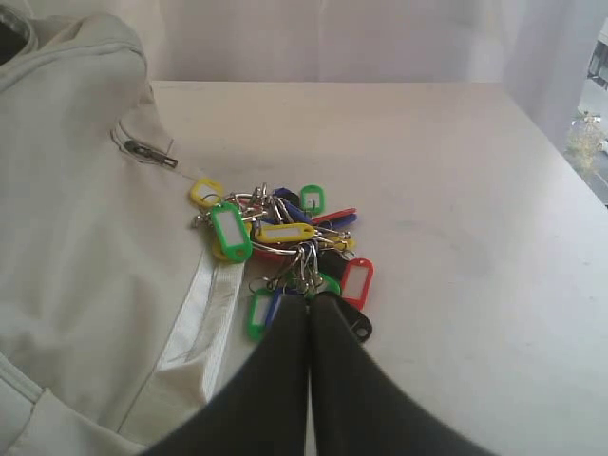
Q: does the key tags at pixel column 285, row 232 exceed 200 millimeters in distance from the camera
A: Yep
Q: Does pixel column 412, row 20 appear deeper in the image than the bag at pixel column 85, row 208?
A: Yep
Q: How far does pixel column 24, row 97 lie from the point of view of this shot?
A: 208 millimeters
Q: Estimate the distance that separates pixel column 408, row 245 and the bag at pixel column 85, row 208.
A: 248 millimeters
